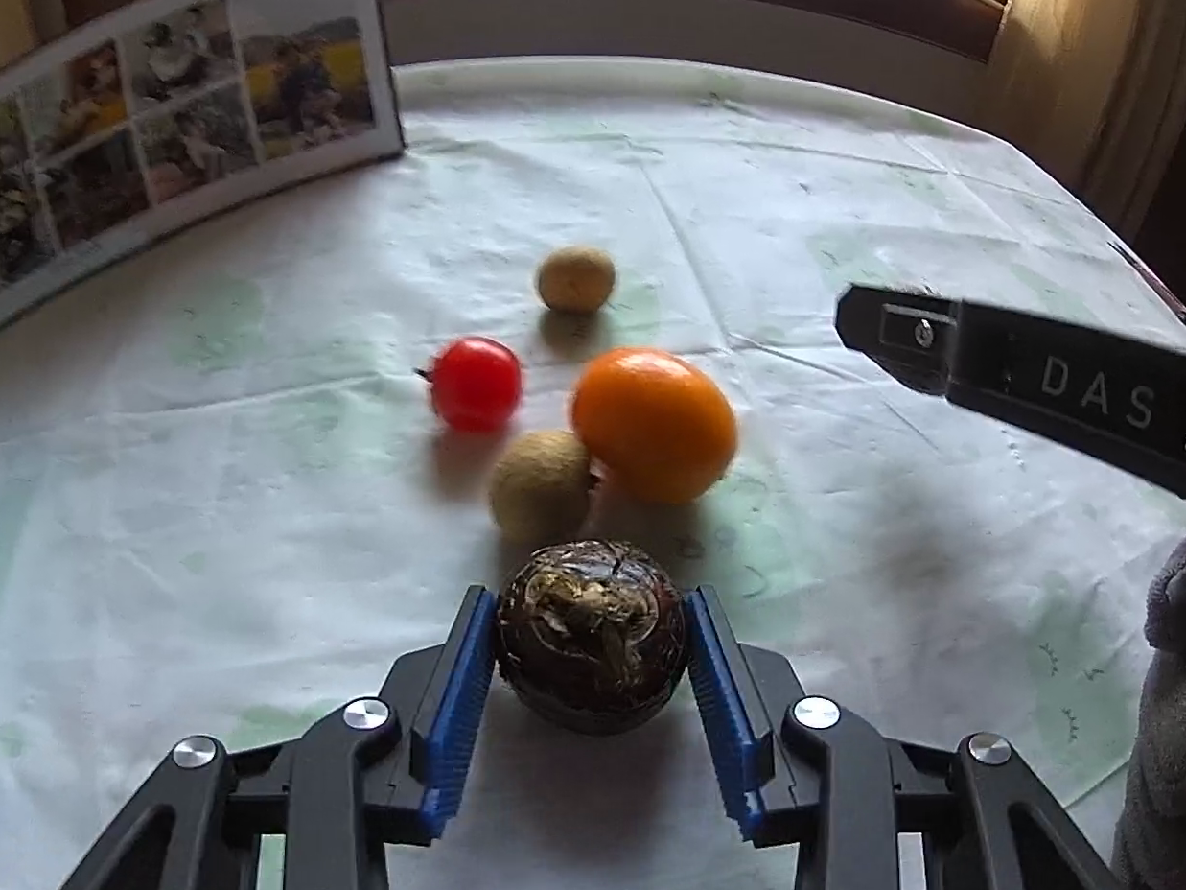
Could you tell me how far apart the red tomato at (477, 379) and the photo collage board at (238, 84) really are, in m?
0.245 m
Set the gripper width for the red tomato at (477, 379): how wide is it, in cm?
2.5 cm
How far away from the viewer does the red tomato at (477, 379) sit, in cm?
15.9 cm
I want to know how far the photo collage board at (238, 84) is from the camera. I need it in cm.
22.7 cm
